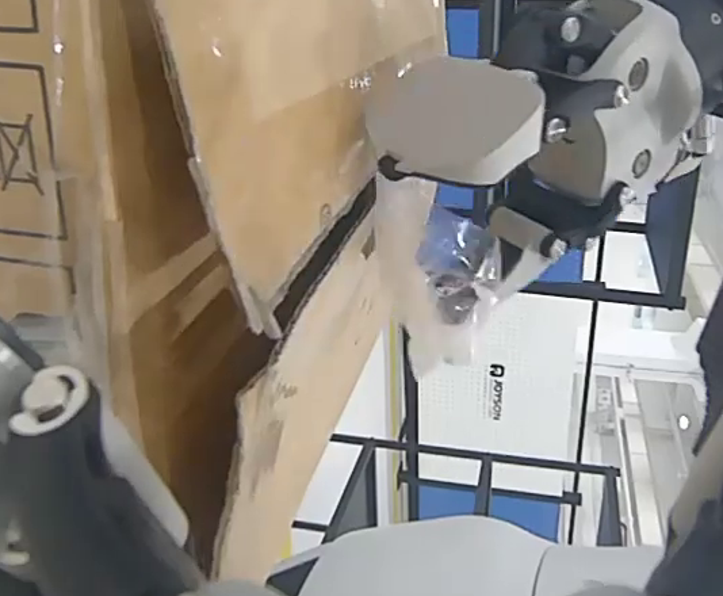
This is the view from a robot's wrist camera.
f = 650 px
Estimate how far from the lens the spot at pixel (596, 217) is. 23.9 centimetres
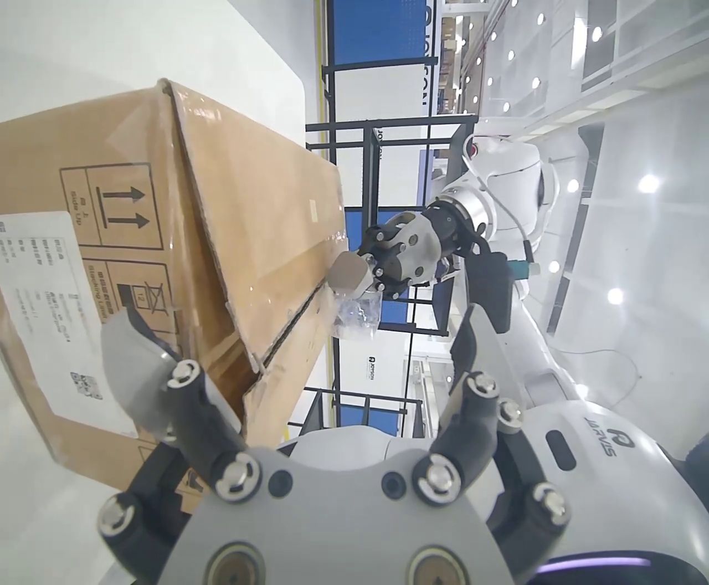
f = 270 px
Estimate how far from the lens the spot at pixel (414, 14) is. 226.7 centimetres
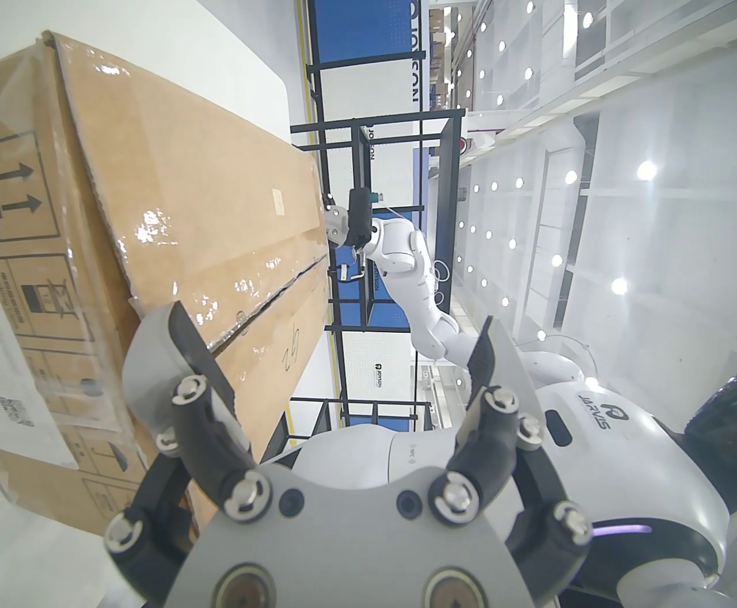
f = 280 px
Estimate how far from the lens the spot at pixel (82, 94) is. 7.6 centimetres
